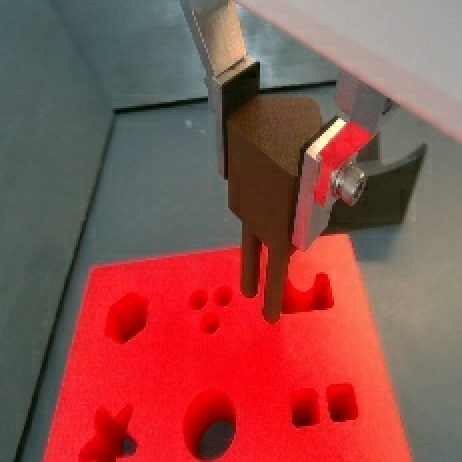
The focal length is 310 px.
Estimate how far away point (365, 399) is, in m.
0.20
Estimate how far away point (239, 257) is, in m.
0.27
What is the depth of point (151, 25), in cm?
45.7
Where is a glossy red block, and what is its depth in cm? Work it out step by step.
Pixel: (167, 351)
Edges: (67, 373), (387, 373)
Size in pixels = 387 - 67 = 320 px
Real size ≈ 22.6 cm
Distance from the camera = focal length · real size / size in pixels = 310 · 22.6 / 320 = 21.9 cm
